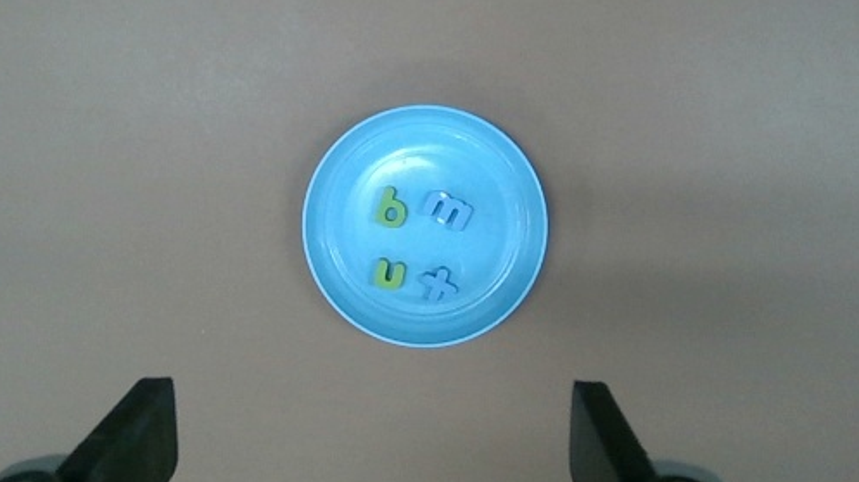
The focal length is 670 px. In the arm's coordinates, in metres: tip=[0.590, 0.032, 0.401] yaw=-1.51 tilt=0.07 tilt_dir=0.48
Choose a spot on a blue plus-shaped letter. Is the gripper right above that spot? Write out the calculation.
Blue plus-shaped letter: pixel (441, 287)
Spot straight below the gripper: (417, 228)
Gap right in the image: about 0.019 m
Gap up in the image: about -0.050 m
Image right, in the arm's axes = (cos(yaw), sin(yaw)) = (cos(-1.51), sin(-1.51)) = (0.061, -0.998)
Image up, in the arm's axes = (-sin(yaw), cos(yaw)) = (0.998, 0.061)
Move = gap right * image right + gap up * image up = 0.019 * (0.061, -0.998) + (-0.050) * (0.998, 0.061) = (-0.049, -0.022) m
Target = tip + move = (0.590, 0.032) + (-0.049, -0.022) = (0.541, 0.010) m
Distance to move = sqrt((-0.049)^2 + (-0.022)^2) = 0.054 m
Lined up (within 0.02 m)? 0.054 >= 0.02, so no
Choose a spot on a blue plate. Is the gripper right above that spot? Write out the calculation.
Blue plate: pixel (422, 211)
Spot straight below the gripper: (417, 228)
Gap right in the image: about 0.004 m
Gap up in the image: about 0.015 m
Image right, in the arm's axes = (cos(yaw), sin(yaw)) = (cos(-1.51), sin(-1.51)) = (0.061, -0.998)
Image up, in the arm's axes = (-sin(yaw), cos(yaw)) = (0.998, 0.061)
Move = gap right * image right + gap up * image up = 0.004 * (0.061, -0.998) + 0.015 * (0.998, 0.061) = (0.015, -0.003) m
Target = tip + move = (0.590, 0.032) + (0.015, -0.003) = (0.605, 0.029) m
Distance to move = sqrt(0.015^2 + (-0.003)^2) = 0.015 m
Lined up (within 0.02 m)? 0.015 < 0.02, so yes
